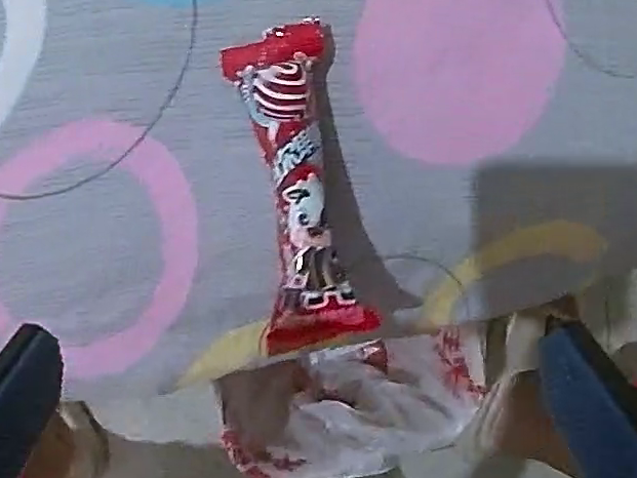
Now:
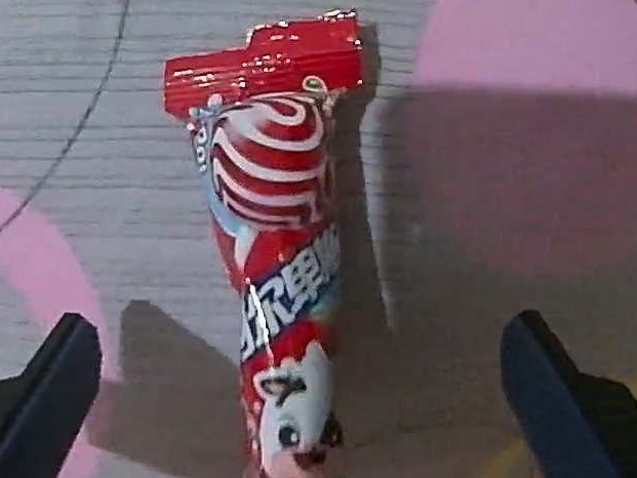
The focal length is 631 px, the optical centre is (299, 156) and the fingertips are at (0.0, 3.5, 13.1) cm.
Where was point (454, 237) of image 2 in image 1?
[386, 136]
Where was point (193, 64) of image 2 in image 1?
[235, 51]
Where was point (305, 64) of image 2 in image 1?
[294, 46]
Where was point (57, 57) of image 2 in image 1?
[158, 52]
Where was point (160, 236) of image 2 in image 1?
[225, 144]
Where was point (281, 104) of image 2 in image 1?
[284, 65]
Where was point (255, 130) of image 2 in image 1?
[273, 77]
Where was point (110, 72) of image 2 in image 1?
[189, 58]
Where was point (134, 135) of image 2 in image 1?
[207, 90]
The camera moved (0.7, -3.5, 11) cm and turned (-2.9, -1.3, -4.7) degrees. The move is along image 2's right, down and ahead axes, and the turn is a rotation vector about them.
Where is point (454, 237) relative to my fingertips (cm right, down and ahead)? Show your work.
In image 1: (386, 136)
Lens distortion: small
With the camera's turn undone = (386, 136) rotated by (2.9, 1.3, 4.7) degrees = (404, 112)
Shift in y = 112 - 237 = -125 px
Pixels from centre = 112 - 156 = -44 px
Depth = (focal length · move down - pixels from centre · move ahead) / shift = (631 · (-3.5) - (-44) · 11) / (-125) = (-2208.5 - (-484)) / (-125) = -1724.5 / (-125) = 13.8 cm
Right of the camera = (x - centre x) · depth / focal length = (454 - 299) · 13.8 / 631 = 3.4 cm
Down from the camera = (y - centre y) · depth / focal length = (237 - 156) · 13.8 / 631 = 1.8 cm
Offset = (right, down, depth) - fingertips = (3.4, 1.8, 13.8) - (0.0, 3.5, 13.1) = (3.4, -1.7, 0.7) cm
Between the fingers? maybe
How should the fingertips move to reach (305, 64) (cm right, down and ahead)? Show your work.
In image 1: (294, 46)
Lens distortion: small
With the camera's turn undone = (294, 46) rotated by (2.9, 1.3, 4.7) degrees = (319, 13)
Shift in y = 13 - 64 = -51 px
Pixels from centre = 13 - 156 = -143 px
Depth = (focal length · move down - pixels from centre · move ahead) / shift = (631 · (-3.5) - (-143) · 11) / (-51) = (-2208.5 - (-1573)) / (-51) = -635.5 / (-51) = 12.5 cm
Right of the camera = (x - centre x) · depth / focal length = (305 - 299) · 12.5 / 631 = 0.1 cm
Down from the camera = (y - centre y) · depth / focal length = (64 - 156) · 12.5 / 631 = -1.8 cm
Offset = (right, down, depth) - fingertips = (0.1, -1.8, 12.5) - (0.0, 3.5, 13.1) = (0.1, -5.3, -0.6) cm
Between the fingers? no
